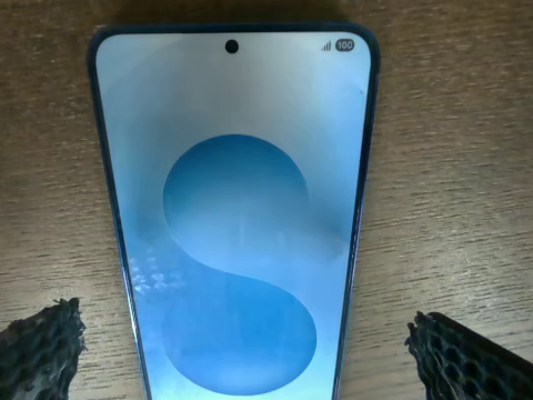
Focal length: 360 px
Q: The phone at (234, 103): lateral and vertical shift needed to align the TCP?
A: left by 0 centimeters and up by 5 centimeters
Q: In the direction the gripper is pointing, how far off is the phone at (234, 103)?
A: about 3 centimeters
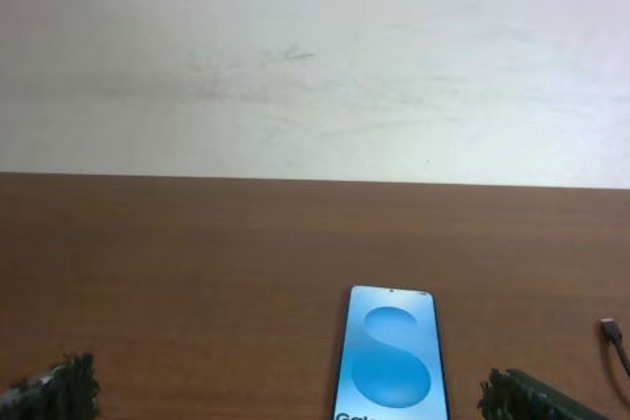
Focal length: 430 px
Q: The phone at (390, 404): lateral and vertical shift needed to align the TCP?
A: right by 6 centimeters and down by 15 centimeters
Q: In the direction the gripper is pointing, how far off is the phone at (390, 404)?
A: about 14 centimeters
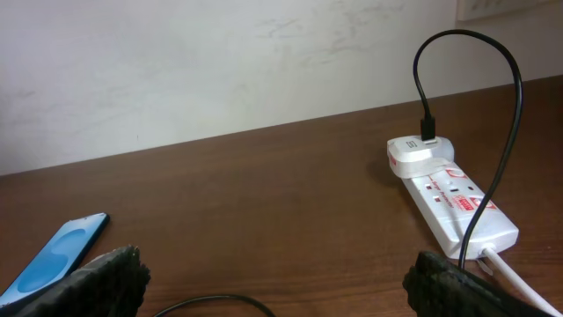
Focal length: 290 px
Q: In the direction the gripper is pointing, how far off is the phone at (57, 260)?
A: about 21 centimeters
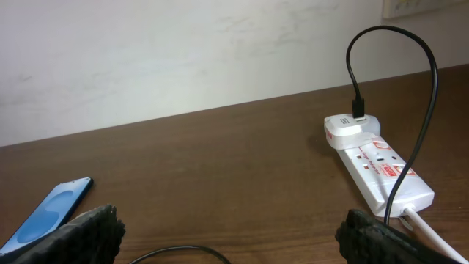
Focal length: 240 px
Q: In the direction the gripper is pointing, how far off is the phone at (51, 215)?
A: about 21 centimeters
